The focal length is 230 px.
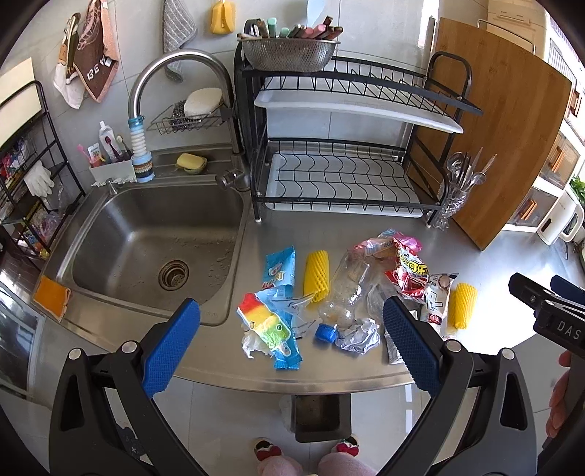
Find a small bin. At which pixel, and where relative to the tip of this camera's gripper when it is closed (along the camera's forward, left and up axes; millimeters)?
(318, 417), offset (566, -105, -705)

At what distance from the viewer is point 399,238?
424mm

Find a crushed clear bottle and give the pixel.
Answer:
(347,284)

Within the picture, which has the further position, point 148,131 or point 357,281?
point 148,131

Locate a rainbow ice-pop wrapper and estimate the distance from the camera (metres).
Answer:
(268, 325), 0.299 metres

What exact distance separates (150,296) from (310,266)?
537mm

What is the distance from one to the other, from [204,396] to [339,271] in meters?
0.994

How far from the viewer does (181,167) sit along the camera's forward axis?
61.6 centimetres

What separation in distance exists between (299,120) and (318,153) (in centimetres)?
10.5

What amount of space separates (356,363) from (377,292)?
0.407ft

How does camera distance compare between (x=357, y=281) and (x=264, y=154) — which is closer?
(x=357, y=281)

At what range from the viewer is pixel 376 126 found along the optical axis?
0.539 metres

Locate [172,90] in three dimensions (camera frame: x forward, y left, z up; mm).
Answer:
(443, 322, 388)

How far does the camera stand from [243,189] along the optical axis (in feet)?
1.843

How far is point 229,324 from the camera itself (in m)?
0.336

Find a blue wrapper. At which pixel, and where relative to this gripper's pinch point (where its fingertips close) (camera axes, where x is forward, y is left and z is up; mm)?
(278, 270), offset (245, 24, -22)

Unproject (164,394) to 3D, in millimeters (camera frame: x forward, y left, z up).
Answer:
(802, 661, -818)

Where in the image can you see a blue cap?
(327,333)

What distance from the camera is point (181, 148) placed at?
23.73 inches

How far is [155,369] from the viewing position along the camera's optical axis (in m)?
0.065

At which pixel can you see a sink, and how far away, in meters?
(153, 248), 0.693 meters

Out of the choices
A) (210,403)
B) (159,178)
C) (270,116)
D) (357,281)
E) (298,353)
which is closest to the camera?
(298,353)

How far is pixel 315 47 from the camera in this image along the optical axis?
0.178 meters
